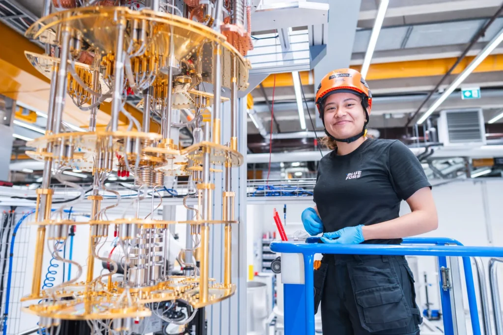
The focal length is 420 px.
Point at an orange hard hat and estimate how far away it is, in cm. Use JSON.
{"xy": [344, 86], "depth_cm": 192.8}
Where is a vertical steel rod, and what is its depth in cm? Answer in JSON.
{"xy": [118, 77], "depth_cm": 139.3}
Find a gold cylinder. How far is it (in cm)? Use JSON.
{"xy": [41, 244], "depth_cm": 145.5}
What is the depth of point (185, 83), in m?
1.77
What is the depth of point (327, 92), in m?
1.98
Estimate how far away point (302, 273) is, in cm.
173.7
